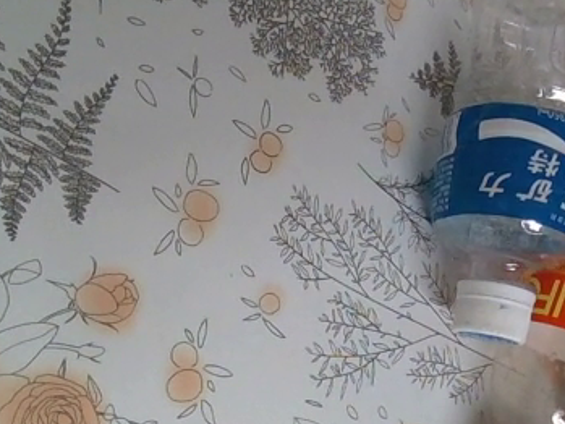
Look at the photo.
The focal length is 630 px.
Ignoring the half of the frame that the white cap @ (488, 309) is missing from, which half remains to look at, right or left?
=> right
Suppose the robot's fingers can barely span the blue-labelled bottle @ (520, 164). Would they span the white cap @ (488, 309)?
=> yes
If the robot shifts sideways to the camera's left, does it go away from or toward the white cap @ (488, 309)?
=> away from
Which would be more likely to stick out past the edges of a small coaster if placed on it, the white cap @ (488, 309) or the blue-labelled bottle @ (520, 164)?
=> the blue-labelled bottle
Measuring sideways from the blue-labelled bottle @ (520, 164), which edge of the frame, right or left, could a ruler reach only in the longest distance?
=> left
